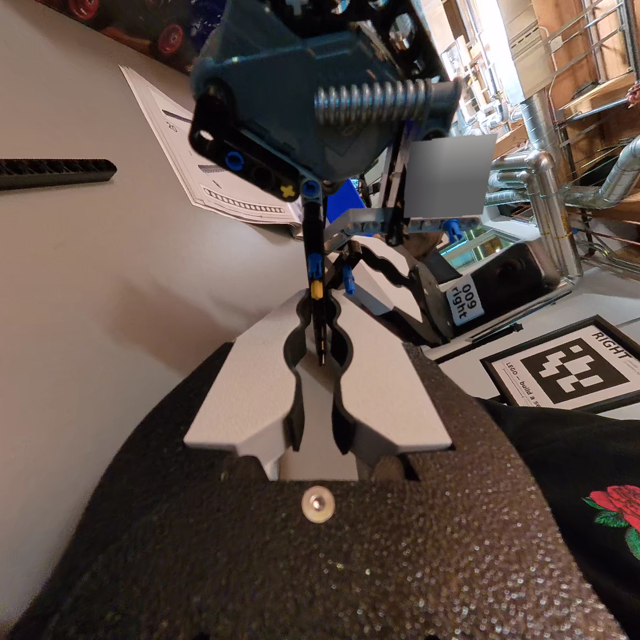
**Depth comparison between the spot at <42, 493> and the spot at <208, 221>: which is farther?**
The spot at <208, 221>

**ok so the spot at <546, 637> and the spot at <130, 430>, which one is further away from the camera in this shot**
The spot at <130, 430>

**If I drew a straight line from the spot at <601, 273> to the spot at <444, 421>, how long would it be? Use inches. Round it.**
189in

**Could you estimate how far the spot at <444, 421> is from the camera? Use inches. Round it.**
3in

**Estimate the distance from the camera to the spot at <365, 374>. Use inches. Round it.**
3in

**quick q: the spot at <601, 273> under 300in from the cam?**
Yes

